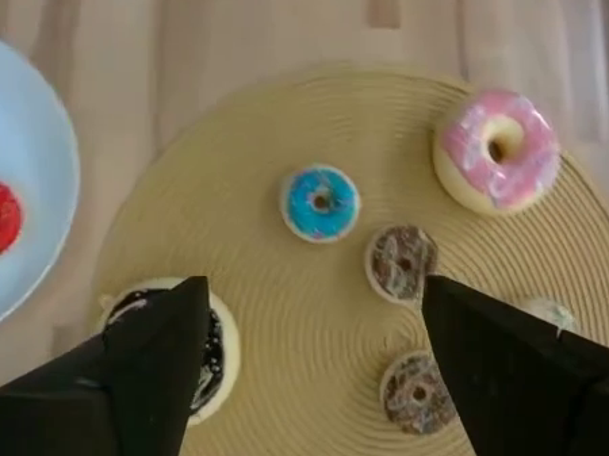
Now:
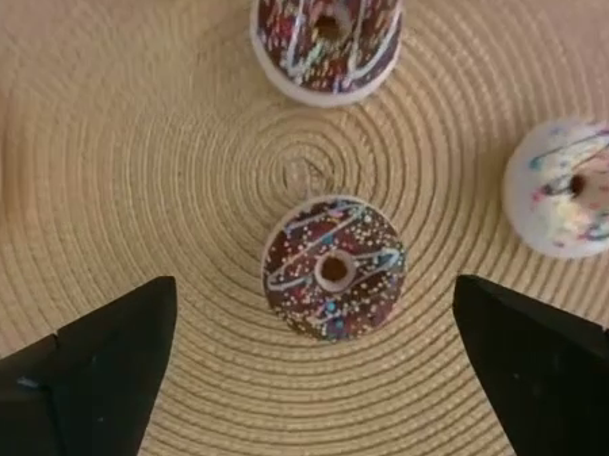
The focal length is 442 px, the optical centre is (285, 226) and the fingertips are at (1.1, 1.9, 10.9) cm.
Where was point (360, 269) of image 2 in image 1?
[435, 392]
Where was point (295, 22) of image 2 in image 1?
[392, 267]
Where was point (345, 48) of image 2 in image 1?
[416, 277]
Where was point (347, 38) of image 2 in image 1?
[415, 271]
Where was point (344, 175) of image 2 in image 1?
[416, 337]
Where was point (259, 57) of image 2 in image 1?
[373, 284]
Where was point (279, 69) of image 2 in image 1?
[385, 290]
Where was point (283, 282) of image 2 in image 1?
[397, 404]
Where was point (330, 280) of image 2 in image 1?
[418, 399]
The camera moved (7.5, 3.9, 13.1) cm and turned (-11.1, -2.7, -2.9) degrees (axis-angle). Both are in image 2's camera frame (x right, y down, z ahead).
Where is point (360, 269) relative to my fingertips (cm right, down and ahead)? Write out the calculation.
Match in image 1: (435, 392)
Lens distortion: small
With the camera's turn undone = (435, 392) rotated by (11.1, 2.7, 2.9) degrees = (444, 309)
Disparity in x = 444 - 360 = 84 px
Pixels from centre = 444 - 285 = 159 px
Depth = (focal length · move right - pixels from centre · move ahead) / disparity = (442 · 7.5 - 159 · 13.1) / 84 = (3315 - 2082.9) / 84 = 1232.1 / 84 = 14.7 cm
Right of the camera = (x - centre x) · depth / focal length = (360 - 285) · 14.7 / 442 = 2.5 cm
Down from the camera = (y - centre y) · depth / focal length = (269 - 226) · 14.7 / 442 = 1.4 cm
Offset = (right, down, depth) - fingertips = (2.5, 1.4, 14.7) - (1.1, 1.9, 10.9) = (1.4, -0.5, 3.8) cm
Between the fingers? no
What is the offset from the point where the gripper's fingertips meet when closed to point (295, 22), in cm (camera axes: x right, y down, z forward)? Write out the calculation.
Match in image 1: (392, 267)
Lens distortion: small
With the camera's turn undone = (392, 267) rotated by (11.1, 2.7, 2.9) degrees = (414, 187)
Disparity in y = 187 - 22 = 165 px
Pixels from centre = 187 - 226 = -39 px
Depth = (focal length · move down - pixels from centre · move ahead) / disparity = (442 · 3.9 - (-39) · 13.1) / 165 = (1723.8 - (-510.9)) / 165 = 2234.7 / 165 = 13.5 cm
Right of the camera = (x - centre x) · depth / focal length = (295 - 285) · 13.5 / 442 = 0.3 cm
Down from the camera = (y - centre y) · depth / focal length = (22 - 226) · 13.5 / 442 = -6.2 cm
Offset = (right, down, depth) - fingertips = (0.3, -6.2, 13.5) - (1.1, 1.9, 10.9) = (-0.8, -8.1, 2.6) cm
Between the fingers? no
